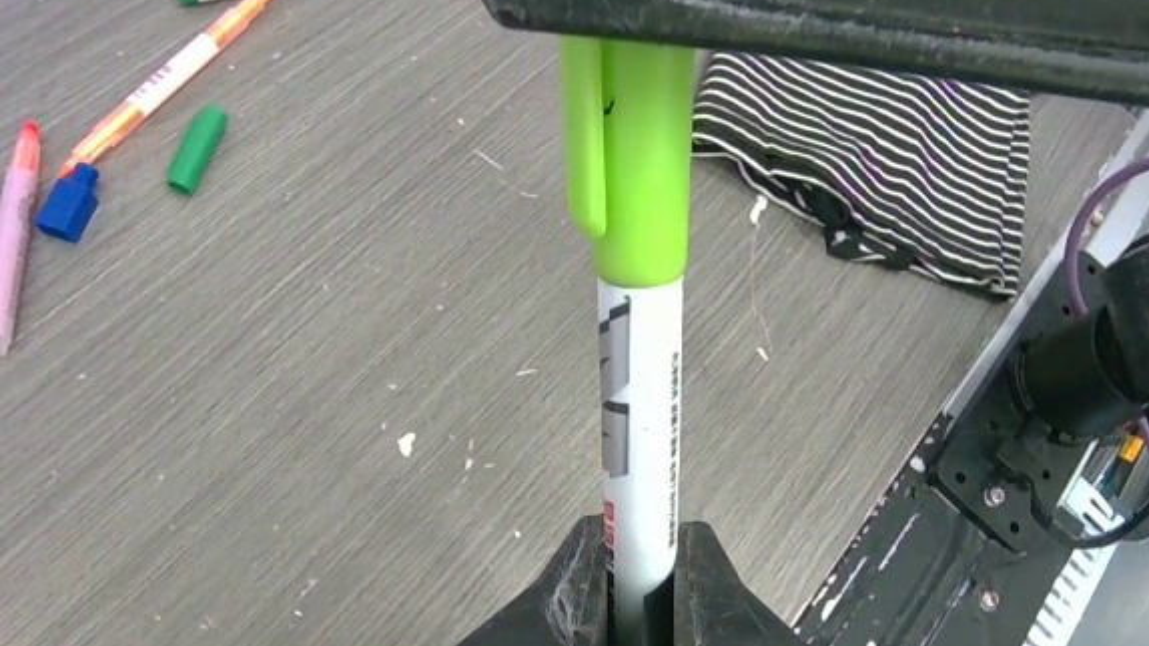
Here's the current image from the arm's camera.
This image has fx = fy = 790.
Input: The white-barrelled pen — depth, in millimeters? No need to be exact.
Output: Approximately 103 mm
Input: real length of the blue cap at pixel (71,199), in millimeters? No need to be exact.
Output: Approximately 36 mm
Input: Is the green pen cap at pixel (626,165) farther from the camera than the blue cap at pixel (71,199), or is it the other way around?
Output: The blue cap
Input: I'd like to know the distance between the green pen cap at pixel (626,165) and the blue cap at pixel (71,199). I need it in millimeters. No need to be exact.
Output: Approximately 341 mm
